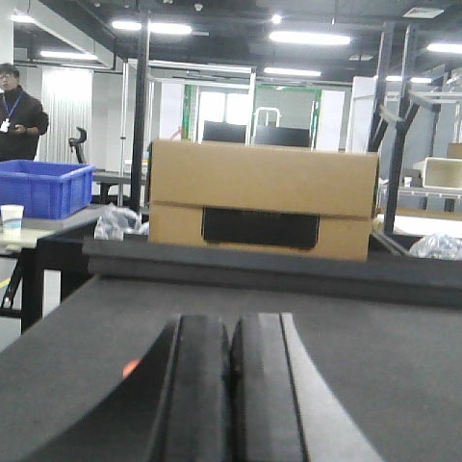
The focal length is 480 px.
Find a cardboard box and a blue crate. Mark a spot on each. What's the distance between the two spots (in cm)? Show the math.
Cardboard box: pixel (302, 201), depth ≈ 96.0 cm
Blue crate: pixel (52, 192), depth ≈ 153.2 cm
Offset across the image ≈ 70.8 cm
Depth offset = 153.2 − 96.0 = 57.2 cm
Distance = √(offset across the image² + depth offset²) = √(70.8² + 57.2²) = 91.0 cm
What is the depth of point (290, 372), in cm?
8.9
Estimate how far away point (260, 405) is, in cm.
8.0
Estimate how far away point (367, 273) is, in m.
0.949
